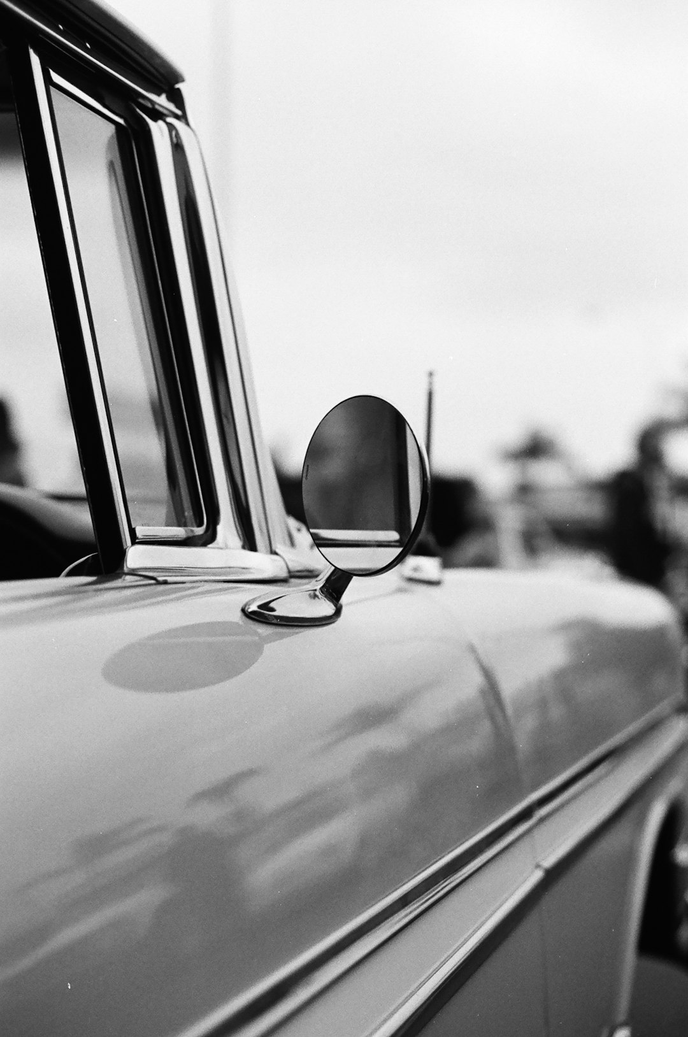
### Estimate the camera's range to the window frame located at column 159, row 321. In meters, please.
It's about 1.282 m away.

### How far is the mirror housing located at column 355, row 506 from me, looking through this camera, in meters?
The camera is 1.207 m from the mirror housing located at column 355, row 506.

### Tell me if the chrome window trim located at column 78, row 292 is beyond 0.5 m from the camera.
Yes.

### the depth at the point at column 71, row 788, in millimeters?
The point at column 71, row 788 sits about 946 mm away.

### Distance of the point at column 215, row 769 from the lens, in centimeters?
I'd say 102.3 cm.

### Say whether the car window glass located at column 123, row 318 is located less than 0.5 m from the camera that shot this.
No.

